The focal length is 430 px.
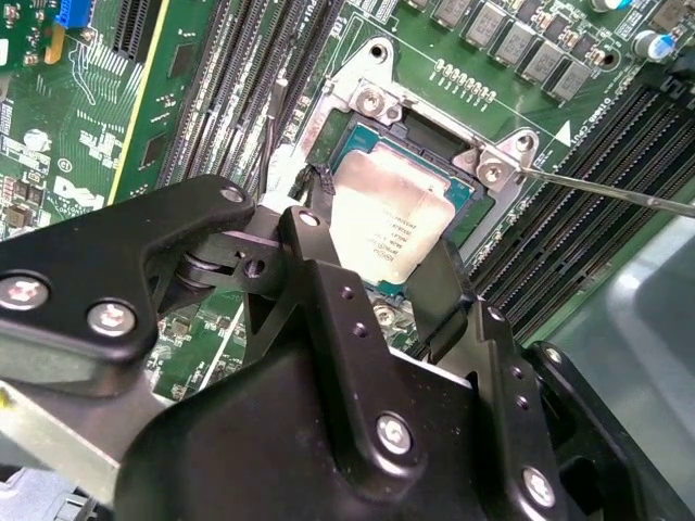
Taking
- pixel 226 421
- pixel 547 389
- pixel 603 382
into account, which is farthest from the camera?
pixel 603 382

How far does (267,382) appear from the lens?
70 mm

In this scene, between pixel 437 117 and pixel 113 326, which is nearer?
pixel 113 326

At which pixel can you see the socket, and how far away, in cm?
[418,135], 14.3 cm

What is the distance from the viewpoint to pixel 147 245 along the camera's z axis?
0.265 ft

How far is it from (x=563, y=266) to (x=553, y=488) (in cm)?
11.0

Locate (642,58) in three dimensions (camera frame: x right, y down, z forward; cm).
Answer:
(8.9, -6.0, 12.8)

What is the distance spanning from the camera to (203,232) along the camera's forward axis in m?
0.098

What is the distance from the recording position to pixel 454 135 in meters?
0.140

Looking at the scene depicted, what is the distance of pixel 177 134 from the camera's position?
0.144 m

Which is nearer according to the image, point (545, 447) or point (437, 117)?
point (545, 447)

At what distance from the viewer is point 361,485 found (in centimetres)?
6.0

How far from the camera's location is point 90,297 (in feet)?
0.215

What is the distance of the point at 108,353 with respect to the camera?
0.197 ft

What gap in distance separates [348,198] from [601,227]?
0.092 metres

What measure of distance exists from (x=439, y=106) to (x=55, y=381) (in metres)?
0.126

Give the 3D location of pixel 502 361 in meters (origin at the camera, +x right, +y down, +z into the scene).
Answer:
(0.036, 0.024, 0.098)

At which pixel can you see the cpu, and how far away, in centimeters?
(391, 223), 15.3 centimeters

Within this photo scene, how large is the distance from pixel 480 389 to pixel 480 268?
0.082 m

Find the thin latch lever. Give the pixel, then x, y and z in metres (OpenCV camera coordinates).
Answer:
[608,191], at (0.066, -0.017, 0.107)
